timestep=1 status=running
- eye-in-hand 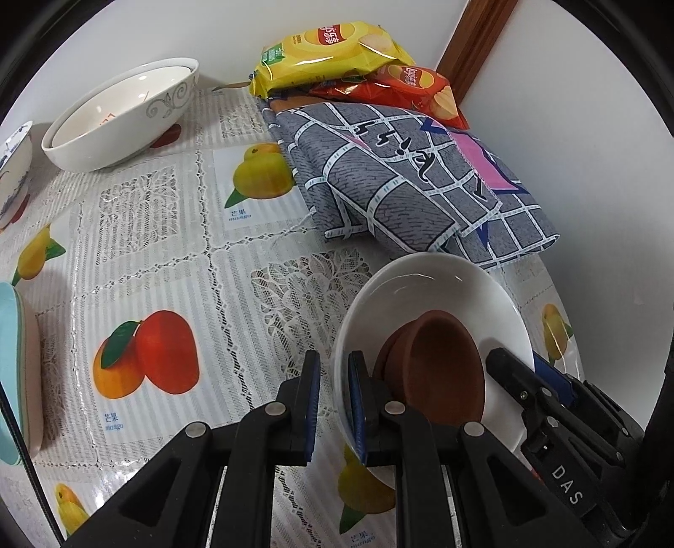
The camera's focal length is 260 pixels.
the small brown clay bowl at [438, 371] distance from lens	12 cm
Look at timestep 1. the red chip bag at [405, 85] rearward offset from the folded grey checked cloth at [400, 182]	10 cm
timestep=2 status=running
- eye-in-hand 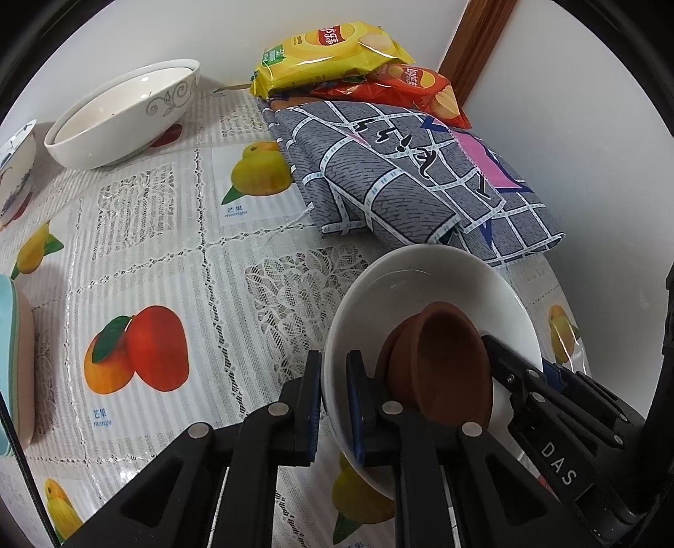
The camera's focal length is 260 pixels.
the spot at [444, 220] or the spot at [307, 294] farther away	the spot at [307, 294]
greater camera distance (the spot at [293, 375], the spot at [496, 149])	the spot at [496, 149]
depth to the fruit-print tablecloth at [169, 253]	15 cm
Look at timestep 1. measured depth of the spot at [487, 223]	21 cm
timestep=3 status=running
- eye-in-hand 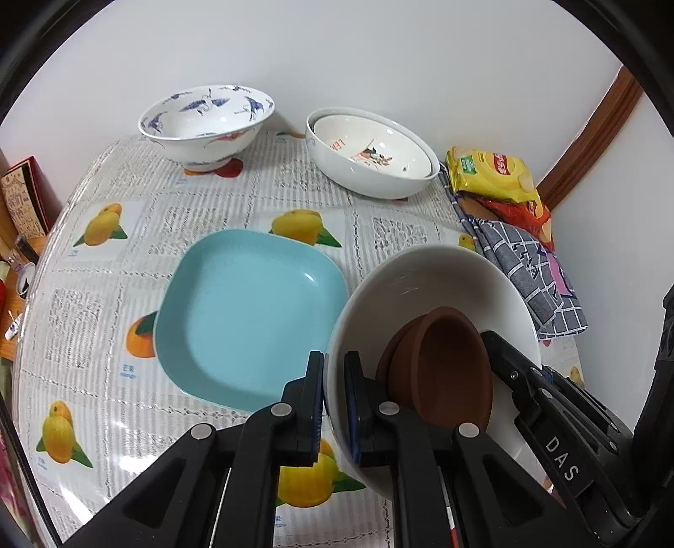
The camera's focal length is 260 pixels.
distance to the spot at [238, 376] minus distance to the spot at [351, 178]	-10 cm
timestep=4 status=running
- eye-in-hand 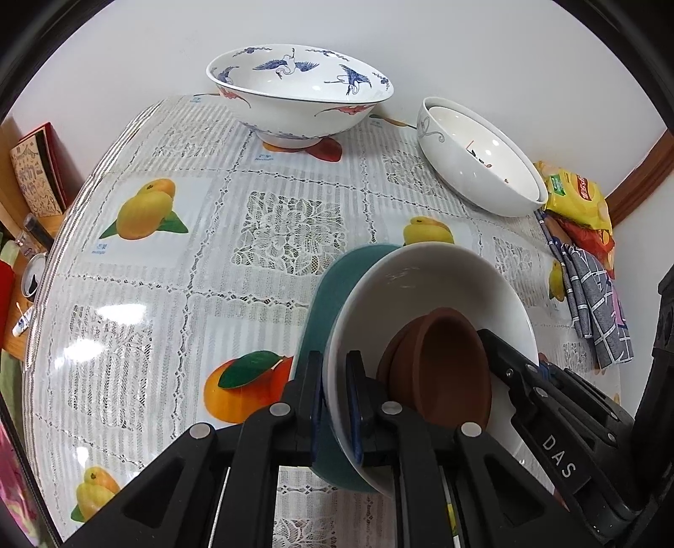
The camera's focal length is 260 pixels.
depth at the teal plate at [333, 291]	13 cm
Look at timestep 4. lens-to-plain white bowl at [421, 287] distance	13 cm
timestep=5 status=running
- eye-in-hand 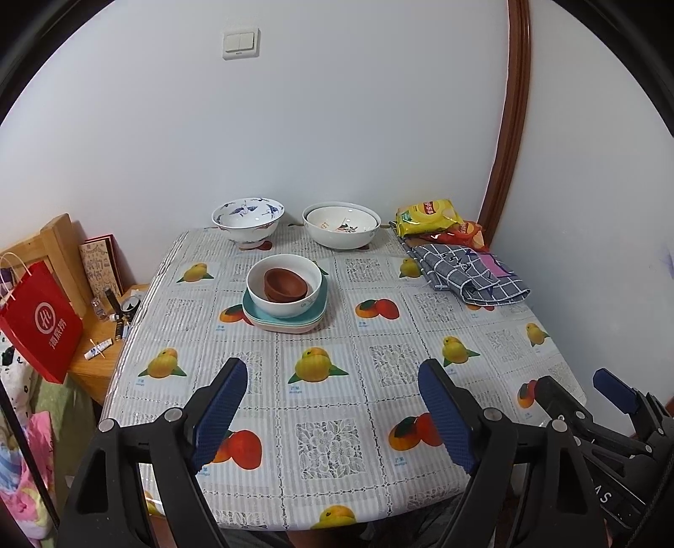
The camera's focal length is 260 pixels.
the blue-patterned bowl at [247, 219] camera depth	65 cm
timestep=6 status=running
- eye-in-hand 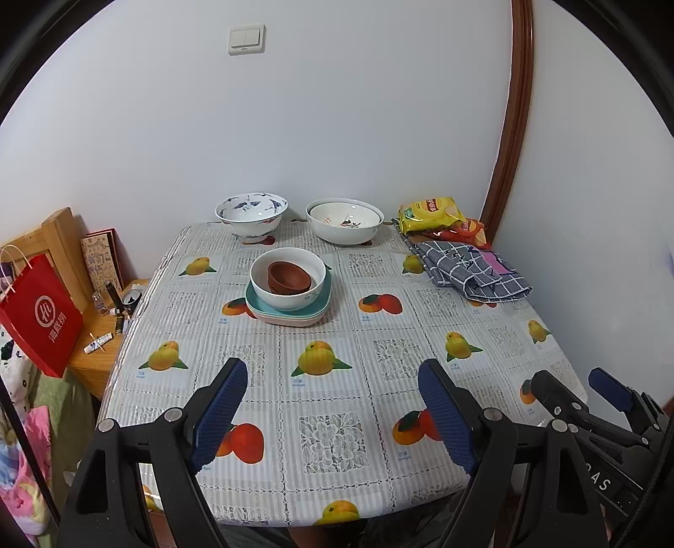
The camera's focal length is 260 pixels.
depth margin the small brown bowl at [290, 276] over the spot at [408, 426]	13 cm
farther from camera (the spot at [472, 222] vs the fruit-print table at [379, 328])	the spot at [472, 222]
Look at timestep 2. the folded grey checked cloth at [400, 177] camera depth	13 cm
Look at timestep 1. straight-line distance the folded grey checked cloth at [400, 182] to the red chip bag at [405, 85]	22 cm
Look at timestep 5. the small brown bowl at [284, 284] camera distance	43 cm
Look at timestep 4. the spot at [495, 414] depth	12 cm
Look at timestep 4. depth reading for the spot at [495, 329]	13 cm
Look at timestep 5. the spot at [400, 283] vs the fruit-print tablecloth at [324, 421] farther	the spot at [400, 283]
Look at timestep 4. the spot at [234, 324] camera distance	15 cm
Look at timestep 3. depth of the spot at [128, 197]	24 cm
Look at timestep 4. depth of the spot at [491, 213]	27 cm
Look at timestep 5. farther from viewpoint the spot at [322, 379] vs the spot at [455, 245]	the spot at [455, 245]
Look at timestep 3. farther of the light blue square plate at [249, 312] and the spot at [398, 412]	the light blue square plate at [249, 312]
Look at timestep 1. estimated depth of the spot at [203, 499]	5 cm
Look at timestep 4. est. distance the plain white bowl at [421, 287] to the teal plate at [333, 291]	5 cm
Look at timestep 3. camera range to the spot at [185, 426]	16 cm
